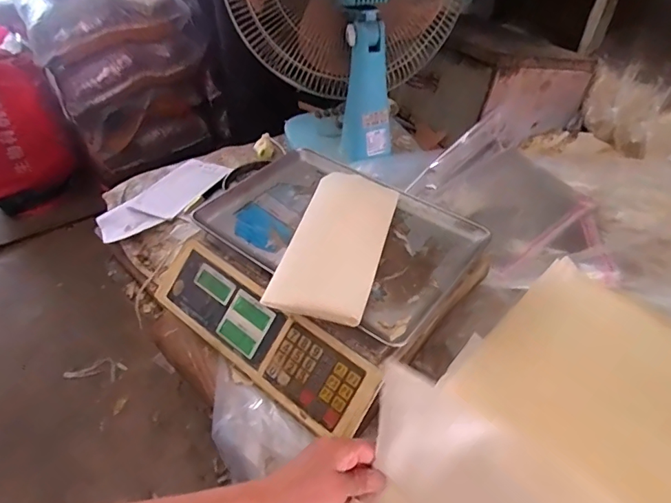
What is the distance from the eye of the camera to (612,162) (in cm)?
88.6

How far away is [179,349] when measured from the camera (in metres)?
0.65

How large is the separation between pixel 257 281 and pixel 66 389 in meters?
0.78

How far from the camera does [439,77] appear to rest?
3.079 ft

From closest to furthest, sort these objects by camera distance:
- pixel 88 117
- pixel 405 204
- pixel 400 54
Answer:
1. pixel 405 204
2. pixel 400 54
3. pixel 88 117

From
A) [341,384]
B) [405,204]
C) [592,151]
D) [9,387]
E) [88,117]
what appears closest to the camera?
[341,384]

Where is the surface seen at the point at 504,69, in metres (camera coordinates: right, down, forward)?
(0.291, -0.313, 0.818)

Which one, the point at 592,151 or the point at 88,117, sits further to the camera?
the point at 88,117

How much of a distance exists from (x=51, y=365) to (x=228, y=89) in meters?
0.80

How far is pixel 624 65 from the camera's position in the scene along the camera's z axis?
902 mm

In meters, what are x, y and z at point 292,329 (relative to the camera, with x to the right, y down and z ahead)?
(-0.050, 0.090, 0.550)

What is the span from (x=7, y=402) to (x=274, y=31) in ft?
3.19

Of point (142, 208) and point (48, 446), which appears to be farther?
point (48, 446)

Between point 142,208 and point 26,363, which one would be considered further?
point 26,363

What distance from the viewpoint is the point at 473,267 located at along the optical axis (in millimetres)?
618

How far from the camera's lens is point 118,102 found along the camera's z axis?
150.4 cm

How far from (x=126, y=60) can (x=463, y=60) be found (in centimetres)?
113.1

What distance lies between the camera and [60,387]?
1.09 m

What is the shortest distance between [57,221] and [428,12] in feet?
4.59

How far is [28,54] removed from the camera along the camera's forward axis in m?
1.36

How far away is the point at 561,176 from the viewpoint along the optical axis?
86.2 cm

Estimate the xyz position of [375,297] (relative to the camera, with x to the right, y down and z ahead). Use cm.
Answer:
(4.6, 5.3, 54.9)

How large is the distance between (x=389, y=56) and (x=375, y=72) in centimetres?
7.6
